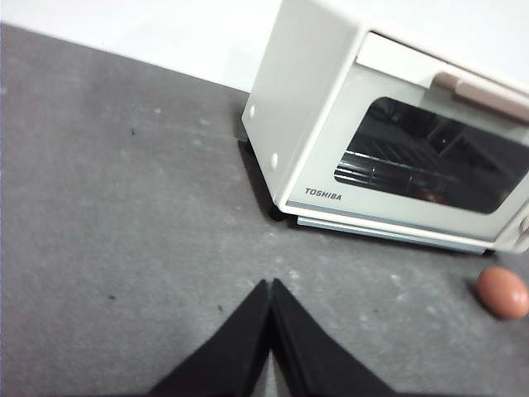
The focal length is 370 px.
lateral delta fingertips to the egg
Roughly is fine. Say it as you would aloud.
right twenty-five centimetres
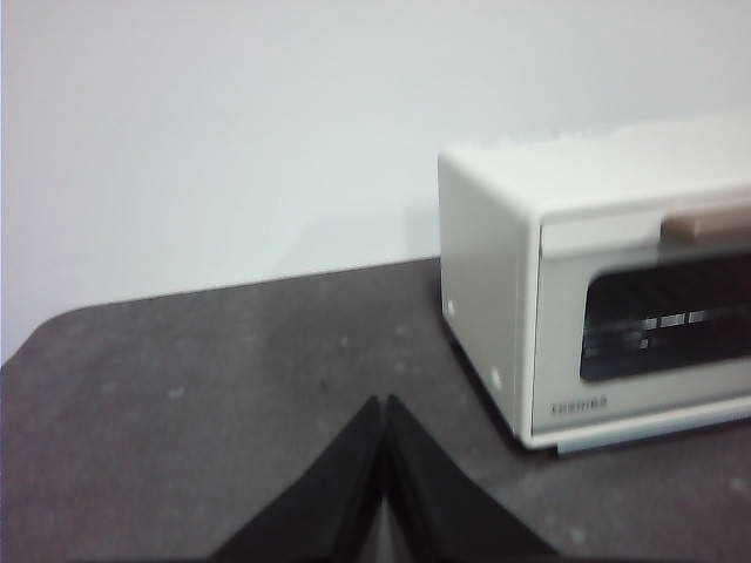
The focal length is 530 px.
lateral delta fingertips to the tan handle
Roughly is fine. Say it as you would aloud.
right nineteen centimetres
